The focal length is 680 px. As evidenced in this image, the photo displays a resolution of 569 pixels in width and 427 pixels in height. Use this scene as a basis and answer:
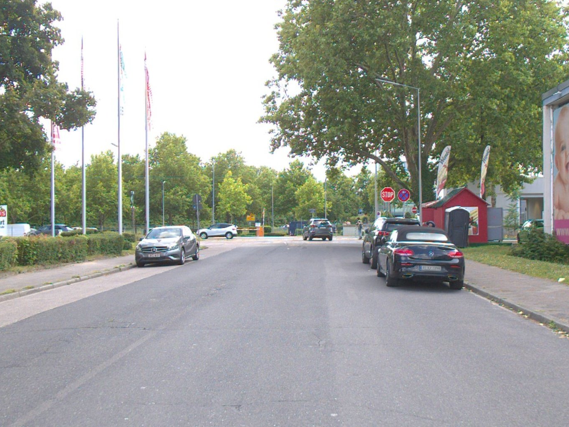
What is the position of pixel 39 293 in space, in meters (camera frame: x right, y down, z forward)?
(-6.01, 1.87, 16.72)

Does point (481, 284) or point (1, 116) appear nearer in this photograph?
point (481, 284)

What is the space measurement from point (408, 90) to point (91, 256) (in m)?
20.2

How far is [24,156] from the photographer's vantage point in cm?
3581

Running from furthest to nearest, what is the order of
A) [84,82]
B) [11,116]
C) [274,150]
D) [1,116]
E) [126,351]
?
[274,150] → [84,82] → [1,116] → [11,116] → [126,351]

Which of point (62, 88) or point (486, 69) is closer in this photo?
point (62, 88)

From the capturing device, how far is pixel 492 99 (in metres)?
35.8

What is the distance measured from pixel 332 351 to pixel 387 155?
41.2 meters

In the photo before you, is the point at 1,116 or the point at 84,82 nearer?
the point at 1,116

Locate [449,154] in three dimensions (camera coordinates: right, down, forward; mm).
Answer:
(10580, -3609, 43367)

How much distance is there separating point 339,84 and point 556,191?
1351 cm

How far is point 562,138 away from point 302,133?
21302 mm

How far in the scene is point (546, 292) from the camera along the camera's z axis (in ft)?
46.2

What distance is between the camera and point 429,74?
4492 cm

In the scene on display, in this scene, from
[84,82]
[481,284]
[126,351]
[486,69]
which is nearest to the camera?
[126,351]

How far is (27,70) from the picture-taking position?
3869 cm

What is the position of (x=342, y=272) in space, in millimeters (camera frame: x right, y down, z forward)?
(1736, 1680, 20232)

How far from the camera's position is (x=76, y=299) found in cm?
1440

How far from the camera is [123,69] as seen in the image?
37.5 m

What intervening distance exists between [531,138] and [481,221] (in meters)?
6.77

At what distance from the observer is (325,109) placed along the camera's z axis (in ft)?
133

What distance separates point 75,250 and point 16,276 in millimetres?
5817

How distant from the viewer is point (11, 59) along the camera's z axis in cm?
3688
